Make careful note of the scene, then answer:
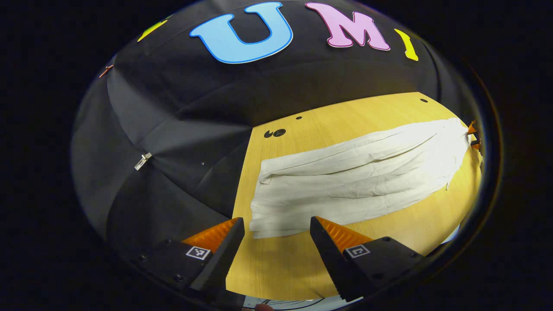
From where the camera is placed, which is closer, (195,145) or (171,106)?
(171,106)

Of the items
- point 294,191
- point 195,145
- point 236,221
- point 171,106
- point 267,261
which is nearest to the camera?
point 236,221

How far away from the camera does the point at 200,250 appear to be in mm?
61

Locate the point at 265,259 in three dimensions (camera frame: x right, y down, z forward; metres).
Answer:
(-0.020, 0.226, 0.199)

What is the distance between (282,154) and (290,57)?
401 mm

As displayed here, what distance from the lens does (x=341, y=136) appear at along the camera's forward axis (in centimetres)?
41.5

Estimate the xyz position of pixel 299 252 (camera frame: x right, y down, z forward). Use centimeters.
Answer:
(4.2, 19.5, 19.2)

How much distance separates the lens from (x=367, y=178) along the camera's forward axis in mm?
247

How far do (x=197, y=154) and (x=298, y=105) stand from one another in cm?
55.2

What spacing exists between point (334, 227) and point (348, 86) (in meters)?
0.63

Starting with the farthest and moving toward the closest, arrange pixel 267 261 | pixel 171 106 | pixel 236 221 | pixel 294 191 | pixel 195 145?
pixel 195 145, pixel 171 106, pixel 294 191, pixel 267 261, pixel 236 221

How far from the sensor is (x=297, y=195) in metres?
0.29

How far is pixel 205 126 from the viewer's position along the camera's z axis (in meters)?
0.58

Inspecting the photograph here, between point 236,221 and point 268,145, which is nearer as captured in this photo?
point 236,221

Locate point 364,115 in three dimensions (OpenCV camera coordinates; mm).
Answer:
(363, -194, 460)

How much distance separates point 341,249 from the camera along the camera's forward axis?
2.72 inches

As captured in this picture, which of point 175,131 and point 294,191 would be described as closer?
point 294,191

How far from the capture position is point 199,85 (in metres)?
0.40

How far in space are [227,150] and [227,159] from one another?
0.188 feet

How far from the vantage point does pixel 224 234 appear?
0.10 meters

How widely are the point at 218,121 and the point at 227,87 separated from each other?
20.5cm

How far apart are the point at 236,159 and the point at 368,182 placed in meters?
0.63

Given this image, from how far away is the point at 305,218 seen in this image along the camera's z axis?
0.24m
